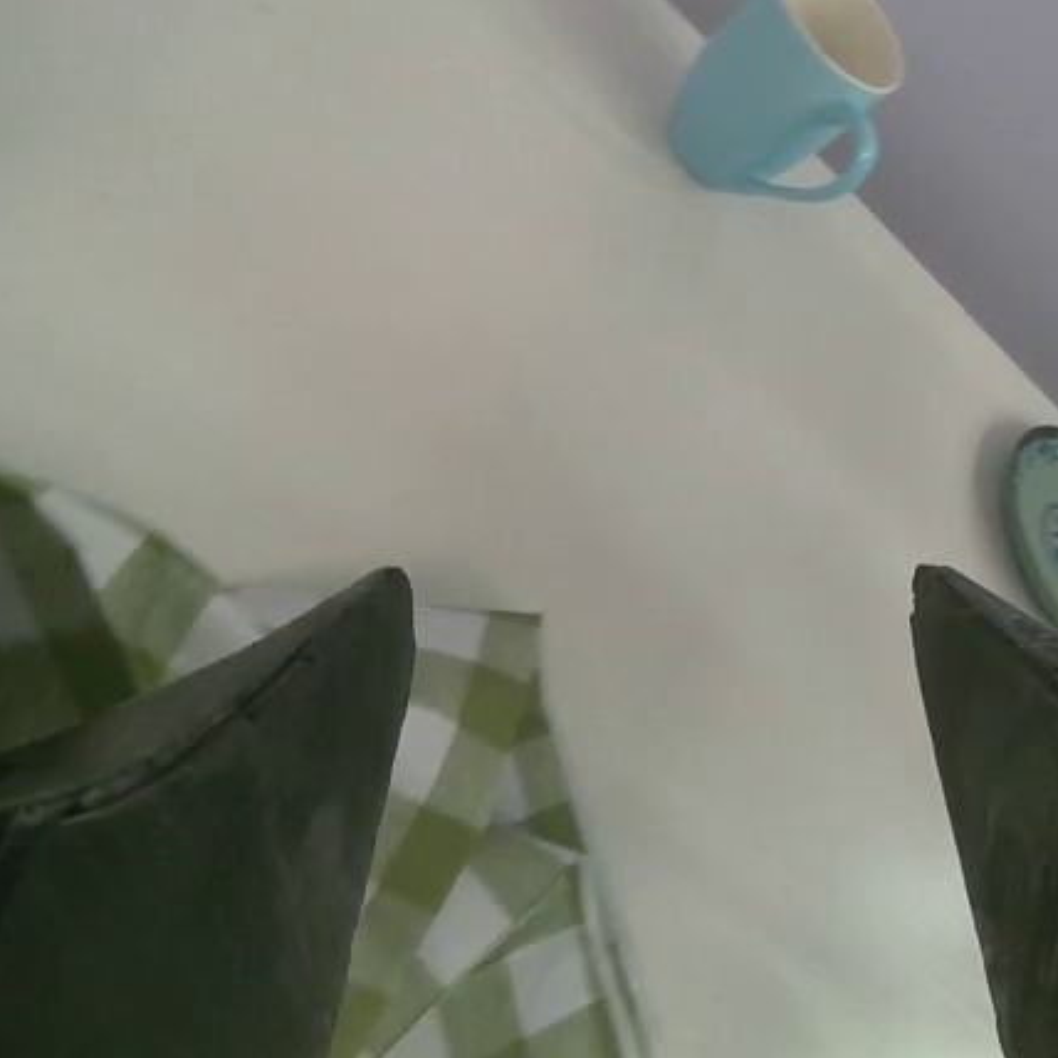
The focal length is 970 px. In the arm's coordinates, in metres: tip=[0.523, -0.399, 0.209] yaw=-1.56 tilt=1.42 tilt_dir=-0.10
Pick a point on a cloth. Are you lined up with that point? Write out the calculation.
Cloth: pixel (33, 606)
Where the gripper would land if lowered straight down: (311, 792)
Offset right in the image ≈ -0.083 m
Offset up in the image ≈ 0.032 m
Image right, in the arm's axes = (cos(yaw), sin(yaw)) = (cos(-1.56), sin(-1.56)) = (0.011, -1.000)
Image up, in the arm's axes = (-sin(yaw), cos(yaw)) = (1.000, 0.011)
Move = offset right · image right + offset up · image up = -0.083 · (0.011, -1.000) + 0.032 · (1.000, 0.011) = (0.031, 0.083) m
Goal = tip + move = (0.523, -0.399) + (0.031, 0.083) = (0.554, -0.316) m
Distance to move = √(0.031² + 0.083²) = 0.089 m
Lined up (within 0.02 m)? 0.089 ≥ 0.02, so no
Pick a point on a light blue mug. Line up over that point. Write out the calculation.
Light blue mug: pixel (792, 75)
Where the gripper would land if lowered straight down: (311, 792)
Offset right in the image ≈ 0.136 m
Offset up in the image ≈ 0.316 m
Image right, in the arm's axes = (cos(yaw), sin(yaw)) = (cos(-1.56), sin(-1.56)) = (0.011, -1.000)
Image up, in the arm's axes = (-sin(yaw), cos(yaw)) = (1.000, 0.011)
Move = offset right · image right + offset up · image up = 0.136 · (0.011, -1.000) + 0.316 · (1.000, 0.011) = (0.317, -0.133) m
Goal = tip + move = (0.523, -0.399) + (0.317, -0.133) = (0.840, -0.532) m
Distance to move = √(0.317² + (-0.133)²) = 0.344 m
Lined up before moving (within 0.02 m)? 0.344 ≥ 0.02, so no
